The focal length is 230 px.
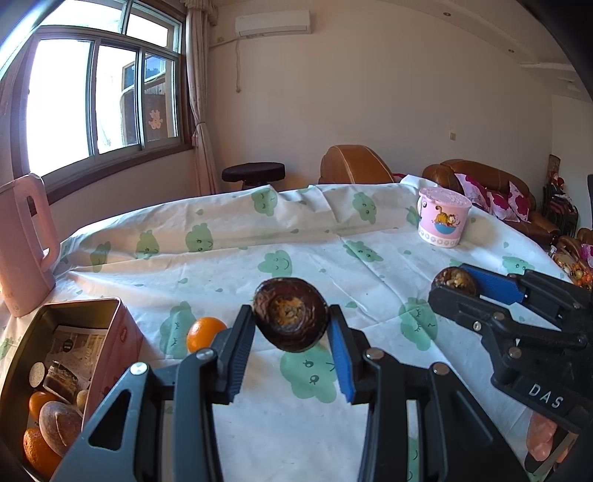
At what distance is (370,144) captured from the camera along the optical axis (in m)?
2.143

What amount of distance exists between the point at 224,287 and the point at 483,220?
47.3 centimetres

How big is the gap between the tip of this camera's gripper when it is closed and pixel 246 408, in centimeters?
8.3

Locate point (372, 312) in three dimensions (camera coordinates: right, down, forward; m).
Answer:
(0.084, 0.060, 0.214)

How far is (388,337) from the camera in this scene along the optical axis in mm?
185

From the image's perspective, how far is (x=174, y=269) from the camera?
28.6 centimetres

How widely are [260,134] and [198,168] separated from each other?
29.42 inches

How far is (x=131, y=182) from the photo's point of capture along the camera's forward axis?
1.210 meters

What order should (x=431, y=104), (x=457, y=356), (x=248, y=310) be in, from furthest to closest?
(x=431, y=104), (x=457, y=356), (x=248, y=310)

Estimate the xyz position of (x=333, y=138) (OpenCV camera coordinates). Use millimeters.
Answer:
(464, -1226, 2152)

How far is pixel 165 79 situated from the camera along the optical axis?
4.666 feet

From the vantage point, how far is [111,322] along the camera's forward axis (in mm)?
137

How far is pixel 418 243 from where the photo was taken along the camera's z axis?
0.340m

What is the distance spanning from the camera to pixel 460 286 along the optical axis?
107mm

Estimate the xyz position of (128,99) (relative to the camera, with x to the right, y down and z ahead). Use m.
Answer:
(-1.218, -1.156, 1.070)

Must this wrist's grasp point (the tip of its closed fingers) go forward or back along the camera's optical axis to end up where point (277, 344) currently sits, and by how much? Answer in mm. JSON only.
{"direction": "back", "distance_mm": 24}

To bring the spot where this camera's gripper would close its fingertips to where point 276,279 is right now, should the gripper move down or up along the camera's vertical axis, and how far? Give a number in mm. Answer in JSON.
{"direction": "up", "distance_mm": 21}

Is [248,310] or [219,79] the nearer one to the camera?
[248,310]

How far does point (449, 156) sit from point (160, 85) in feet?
10.558

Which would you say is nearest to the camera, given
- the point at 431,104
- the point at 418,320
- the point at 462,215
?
the point at 418,320

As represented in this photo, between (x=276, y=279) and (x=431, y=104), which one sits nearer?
(x=276, y=279)

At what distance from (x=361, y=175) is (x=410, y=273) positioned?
3.451 ft

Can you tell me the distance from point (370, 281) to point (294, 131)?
7.582 feet

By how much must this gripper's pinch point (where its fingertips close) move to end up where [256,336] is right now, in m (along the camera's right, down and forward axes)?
(-0.030, 0.040, 0.064)

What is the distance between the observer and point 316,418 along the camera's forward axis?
12.7 cm

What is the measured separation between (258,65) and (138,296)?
2.573 metres

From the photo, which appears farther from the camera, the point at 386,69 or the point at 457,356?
the point at 386,69
